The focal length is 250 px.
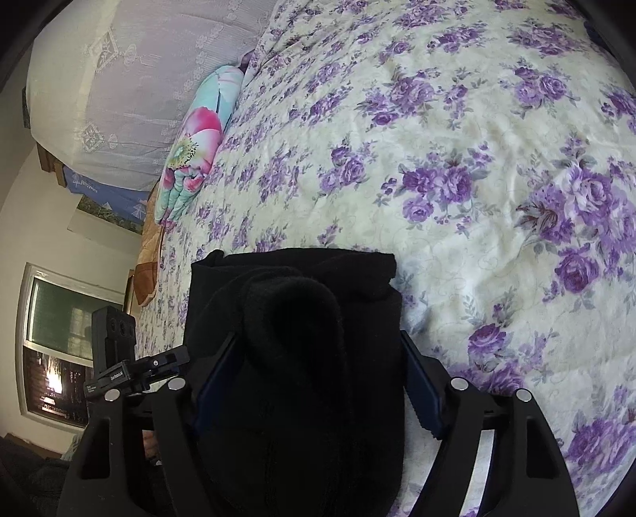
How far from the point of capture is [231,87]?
20.46 inches

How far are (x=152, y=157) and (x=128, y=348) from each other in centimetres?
102.8

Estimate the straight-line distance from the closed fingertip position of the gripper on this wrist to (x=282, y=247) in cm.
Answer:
9.4

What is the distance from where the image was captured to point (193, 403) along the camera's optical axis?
6.3 cm

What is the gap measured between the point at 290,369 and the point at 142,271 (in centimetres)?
90.7

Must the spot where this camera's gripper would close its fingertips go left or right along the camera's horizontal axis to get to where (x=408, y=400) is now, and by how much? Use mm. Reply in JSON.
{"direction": "right", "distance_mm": 40}

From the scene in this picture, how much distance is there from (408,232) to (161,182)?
855 mm

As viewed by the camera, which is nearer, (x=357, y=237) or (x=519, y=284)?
(x=519, y=284)

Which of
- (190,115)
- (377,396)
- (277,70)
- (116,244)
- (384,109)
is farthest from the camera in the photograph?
(116,244)

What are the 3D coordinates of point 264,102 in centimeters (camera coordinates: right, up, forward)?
(-11.3, 35.0, 41.2)

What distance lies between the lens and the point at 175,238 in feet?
1.96

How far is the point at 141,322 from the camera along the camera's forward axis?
88.1 cm

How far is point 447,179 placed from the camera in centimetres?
11.2

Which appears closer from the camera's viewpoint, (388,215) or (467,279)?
(467,279)

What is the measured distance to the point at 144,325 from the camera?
2.643ft

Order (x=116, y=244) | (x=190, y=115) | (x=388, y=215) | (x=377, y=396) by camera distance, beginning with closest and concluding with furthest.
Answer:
(x=377, y=396) → (x=388, y=215) → (x=190, y=115) → (x=116, y=244)

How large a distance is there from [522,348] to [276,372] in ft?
0.35

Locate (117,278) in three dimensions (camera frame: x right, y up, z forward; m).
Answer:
(-1.530, -0.055, 1.380)

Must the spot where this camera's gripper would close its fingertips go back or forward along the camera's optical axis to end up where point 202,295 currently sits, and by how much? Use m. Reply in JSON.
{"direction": "forward", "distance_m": 0.107}

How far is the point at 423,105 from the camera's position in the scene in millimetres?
132

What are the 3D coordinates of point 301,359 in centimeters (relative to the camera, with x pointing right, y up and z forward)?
(-0.8, -4.0, 10.5)

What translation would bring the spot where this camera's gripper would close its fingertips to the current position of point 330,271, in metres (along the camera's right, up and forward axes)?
(0.004, 0.036, -0.009)

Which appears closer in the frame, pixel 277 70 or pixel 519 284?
pixel 519 284

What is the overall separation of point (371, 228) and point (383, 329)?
0.203ft

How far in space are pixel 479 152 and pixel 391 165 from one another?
0.06 meters

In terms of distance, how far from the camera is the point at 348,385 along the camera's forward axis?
3.83 inches

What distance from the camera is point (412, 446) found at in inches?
3.44
